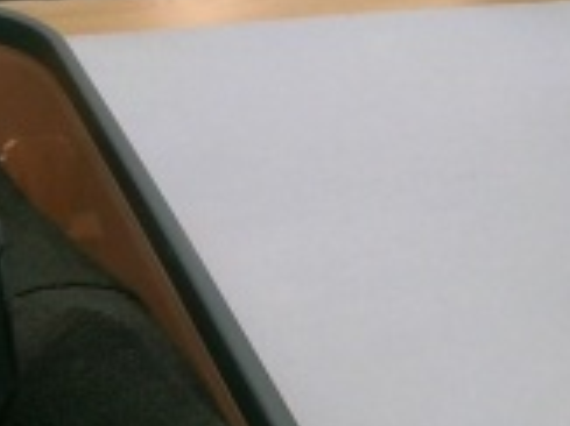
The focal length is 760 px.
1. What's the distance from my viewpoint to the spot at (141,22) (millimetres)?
490 mm
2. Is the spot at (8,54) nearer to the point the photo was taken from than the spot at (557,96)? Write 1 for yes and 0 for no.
1
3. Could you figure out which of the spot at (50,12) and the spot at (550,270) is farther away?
the spot at (50,12)
